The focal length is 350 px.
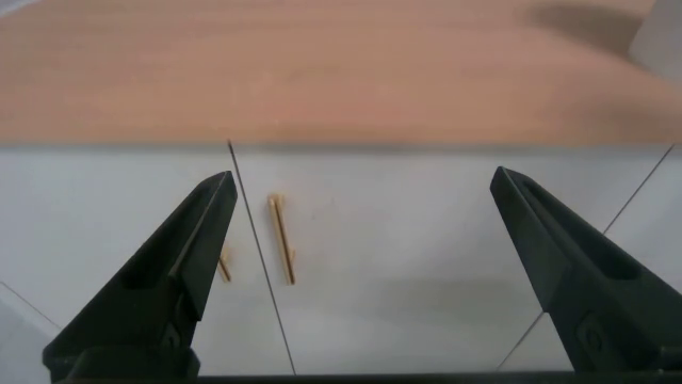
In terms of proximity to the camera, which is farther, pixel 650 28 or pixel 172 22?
pixel 172 22

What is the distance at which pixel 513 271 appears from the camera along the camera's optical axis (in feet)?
1.48

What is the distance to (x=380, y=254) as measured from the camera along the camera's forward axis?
1.385ft

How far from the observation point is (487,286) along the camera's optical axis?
1.578 ft

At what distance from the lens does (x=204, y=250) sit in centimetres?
9.9

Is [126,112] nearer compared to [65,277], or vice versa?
[126,112]

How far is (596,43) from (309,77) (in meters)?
0.36

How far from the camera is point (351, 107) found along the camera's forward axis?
0.30 m

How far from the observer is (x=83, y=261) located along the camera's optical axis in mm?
438

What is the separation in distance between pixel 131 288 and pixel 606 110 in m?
0.37

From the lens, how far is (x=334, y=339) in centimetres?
62.9

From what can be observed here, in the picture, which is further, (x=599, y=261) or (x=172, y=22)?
(x=172, y=22)

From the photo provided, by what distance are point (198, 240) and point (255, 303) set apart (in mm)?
464

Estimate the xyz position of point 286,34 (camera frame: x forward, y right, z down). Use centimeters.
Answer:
(44.9, -7.3, -20.9)

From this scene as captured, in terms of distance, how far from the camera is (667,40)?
13.18 inches

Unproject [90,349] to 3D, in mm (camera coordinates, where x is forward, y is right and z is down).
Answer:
(62, -46, 28)

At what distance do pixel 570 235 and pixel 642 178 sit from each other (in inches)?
13.18

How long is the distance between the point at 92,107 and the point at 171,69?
0.09 m

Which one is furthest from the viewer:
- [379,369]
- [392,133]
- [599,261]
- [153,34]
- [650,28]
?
[379,369]

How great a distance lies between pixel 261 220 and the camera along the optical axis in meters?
0.38

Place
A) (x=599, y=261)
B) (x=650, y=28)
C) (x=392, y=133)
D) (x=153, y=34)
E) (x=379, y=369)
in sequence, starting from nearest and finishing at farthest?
(x=599, y=261), (x=392, y=133), (x=650, y=28), (x=153, y=34), (x=379, y=369)

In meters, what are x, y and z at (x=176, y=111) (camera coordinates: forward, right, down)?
(0.304, -0.147, -0.074)

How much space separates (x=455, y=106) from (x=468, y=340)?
49.5 centimetres
